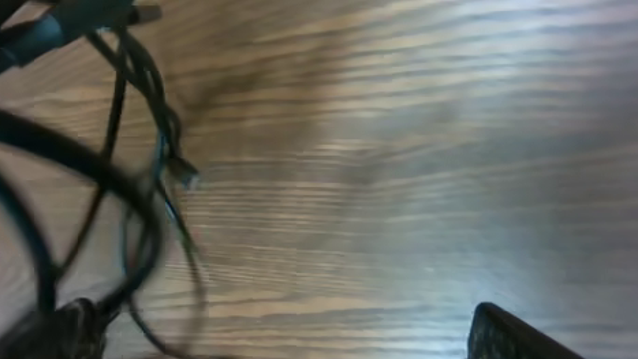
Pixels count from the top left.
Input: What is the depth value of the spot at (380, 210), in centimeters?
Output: 25.4 cm from the camera.
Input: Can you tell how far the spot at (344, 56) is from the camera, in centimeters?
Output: 24.0 cm from the camera.
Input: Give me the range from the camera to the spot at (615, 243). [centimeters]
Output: Roughly 20.8 cm.
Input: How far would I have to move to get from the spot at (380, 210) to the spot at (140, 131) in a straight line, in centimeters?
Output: Around 18.8 cm, point to point.
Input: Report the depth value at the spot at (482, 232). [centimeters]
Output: Maybe 23.2 cm.
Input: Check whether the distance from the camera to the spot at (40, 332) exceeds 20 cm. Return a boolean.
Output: false
